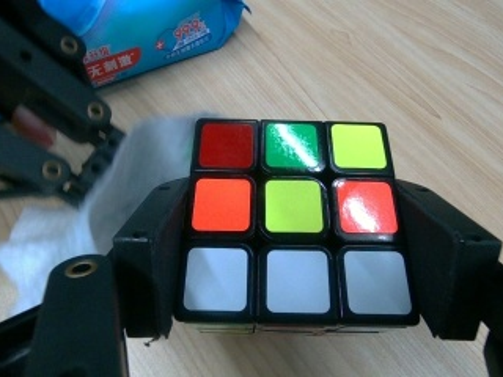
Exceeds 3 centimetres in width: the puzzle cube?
Yes
